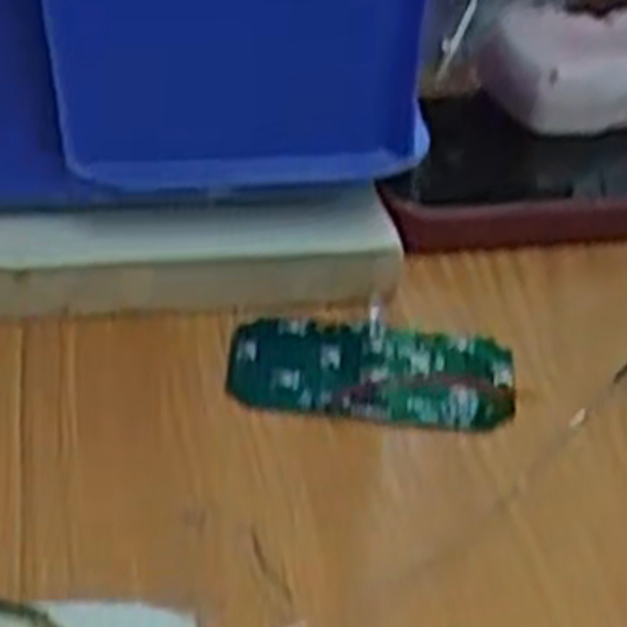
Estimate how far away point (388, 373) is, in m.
0.35
